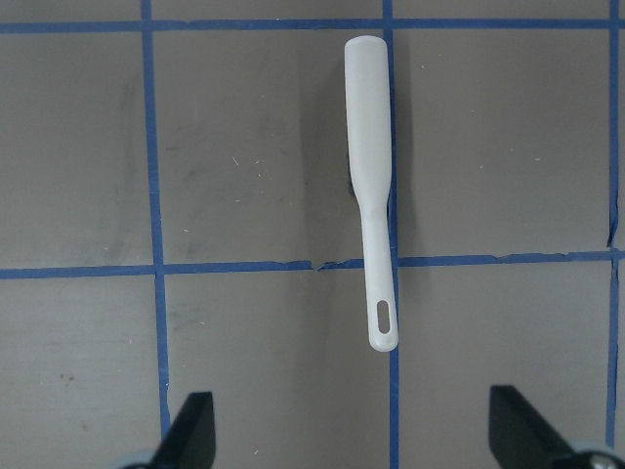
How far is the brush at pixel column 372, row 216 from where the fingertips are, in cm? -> 26
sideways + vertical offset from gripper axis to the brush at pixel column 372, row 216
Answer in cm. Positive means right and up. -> [4, 5]
